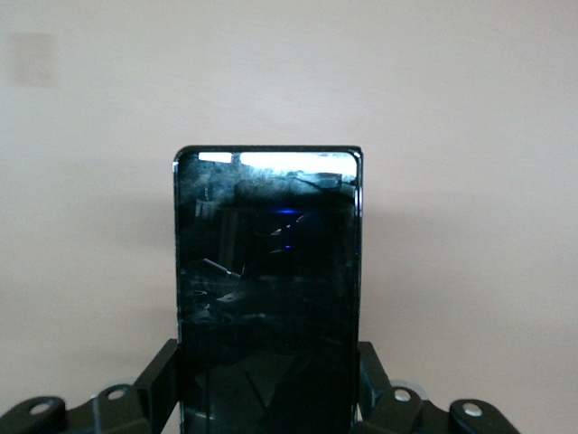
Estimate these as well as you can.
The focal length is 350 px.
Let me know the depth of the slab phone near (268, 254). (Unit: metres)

I'd estimate 0.126 metres.

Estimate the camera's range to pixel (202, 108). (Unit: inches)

Roughly 8.2 inches from the viewpoint.

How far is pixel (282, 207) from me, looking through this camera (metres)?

Close to 0.124 metres.

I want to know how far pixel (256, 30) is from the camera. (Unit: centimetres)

That's 20.3 centimetres.

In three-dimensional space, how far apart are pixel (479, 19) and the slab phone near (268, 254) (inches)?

Just about 7.7 inches.

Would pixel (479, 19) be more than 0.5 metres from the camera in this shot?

Nope

